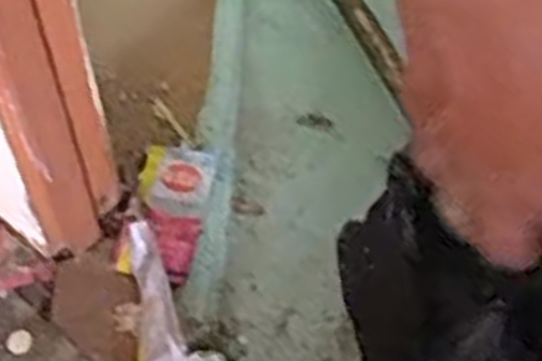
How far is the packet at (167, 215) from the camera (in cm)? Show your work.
Opposite edges: (209, 154), (173, 287)
True size ≈ 8.6 cm
Size in pixels = √((209 - 173)² + (287 - 154)²) = 138 px
Focal length ≈ 1060 px
Distance from the camera = focal length × true size / size in pixels = 1060 × 8.6 / 138 = 66.1 cm
